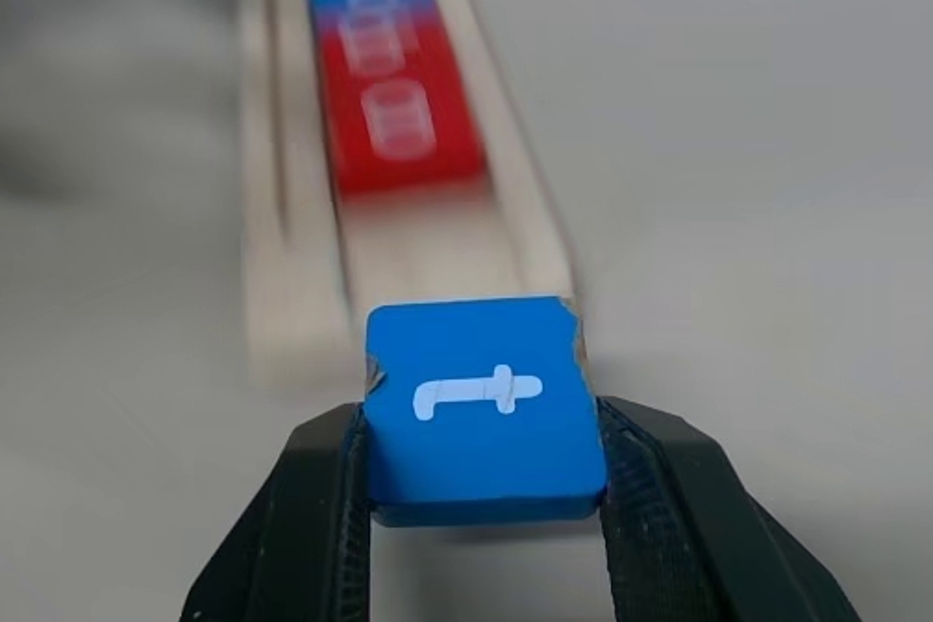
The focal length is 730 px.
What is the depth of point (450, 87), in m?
0.160
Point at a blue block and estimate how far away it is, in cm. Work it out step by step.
Location: (482, 415)
Opposite edges: (367, 418), (594, 406)
Apparent size = sqrt((594 - 367)**2 + (418 - 406)**2) = 227 px
Physical size ~ 3.0 cm
Distance = focal length * physical size / apparent size = 730 * 3.0 / 227 = 9.6 cm
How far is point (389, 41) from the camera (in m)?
0.172
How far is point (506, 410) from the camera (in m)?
0.094
